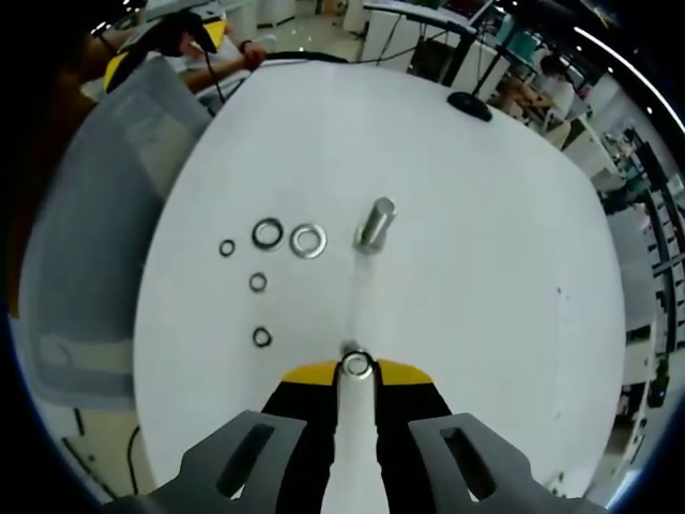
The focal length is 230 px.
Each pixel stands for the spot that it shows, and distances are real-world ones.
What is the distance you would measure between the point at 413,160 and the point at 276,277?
8.83 inches

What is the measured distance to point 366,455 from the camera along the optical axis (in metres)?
0.16

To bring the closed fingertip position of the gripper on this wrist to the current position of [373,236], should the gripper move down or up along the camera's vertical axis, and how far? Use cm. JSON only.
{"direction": "up", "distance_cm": 8.4}

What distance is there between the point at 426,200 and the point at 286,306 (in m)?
0.19

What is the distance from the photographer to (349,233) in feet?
0.74

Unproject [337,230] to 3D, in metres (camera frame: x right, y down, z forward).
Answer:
(-0.012, -0.031, 0.225)

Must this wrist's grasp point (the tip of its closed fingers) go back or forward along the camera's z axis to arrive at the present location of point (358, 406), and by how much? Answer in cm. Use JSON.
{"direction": "forward", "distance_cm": 4.9}

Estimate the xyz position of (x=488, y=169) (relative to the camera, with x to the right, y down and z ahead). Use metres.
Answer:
(0.222, -0.148, 0.294)

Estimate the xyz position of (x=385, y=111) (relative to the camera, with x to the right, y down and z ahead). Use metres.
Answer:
(0.057, -0.239, 0.303)

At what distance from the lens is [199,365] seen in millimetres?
165

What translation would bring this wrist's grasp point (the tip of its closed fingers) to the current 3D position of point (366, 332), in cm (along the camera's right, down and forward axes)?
(1.1, 0.2, 7.2)

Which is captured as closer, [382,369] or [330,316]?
[382,369]

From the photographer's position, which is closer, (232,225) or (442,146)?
(232,225)

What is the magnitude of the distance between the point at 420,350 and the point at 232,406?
18.6cm

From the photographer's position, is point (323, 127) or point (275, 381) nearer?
point (275, 381)

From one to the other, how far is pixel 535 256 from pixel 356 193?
0.28 m

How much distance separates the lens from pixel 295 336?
0.617 ft

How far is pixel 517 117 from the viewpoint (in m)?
1.45

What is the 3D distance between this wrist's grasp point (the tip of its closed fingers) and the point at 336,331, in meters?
0.07

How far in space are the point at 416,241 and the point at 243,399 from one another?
233 mm

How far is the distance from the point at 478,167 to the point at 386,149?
0.503 feet

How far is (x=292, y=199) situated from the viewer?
0.23 m

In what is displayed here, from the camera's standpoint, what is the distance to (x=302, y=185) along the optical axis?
0.777 feet

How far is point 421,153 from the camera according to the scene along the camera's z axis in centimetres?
27.8

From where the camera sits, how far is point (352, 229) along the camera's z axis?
227 mm

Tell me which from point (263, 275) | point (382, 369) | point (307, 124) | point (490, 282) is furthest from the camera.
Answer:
point (307, 124)

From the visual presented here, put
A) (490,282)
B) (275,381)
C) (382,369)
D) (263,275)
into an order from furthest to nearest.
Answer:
1. (490,282)
2. (263,275)
3. (275,381)
4. (382,369)
